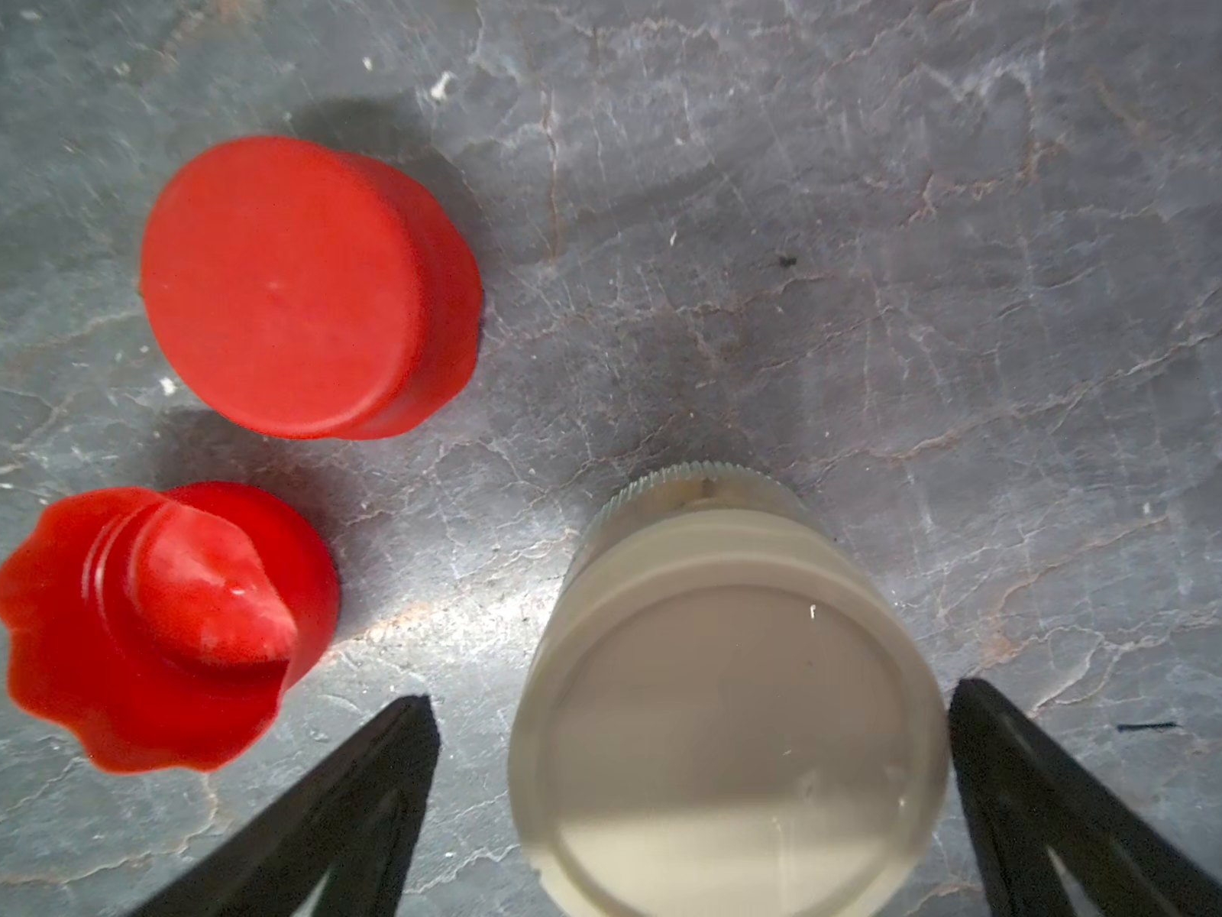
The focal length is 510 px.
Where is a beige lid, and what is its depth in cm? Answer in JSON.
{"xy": [731, 737], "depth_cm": 8.5}
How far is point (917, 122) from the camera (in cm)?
14.6
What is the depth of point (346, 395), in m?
0.123
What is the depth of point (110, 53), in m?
0.136
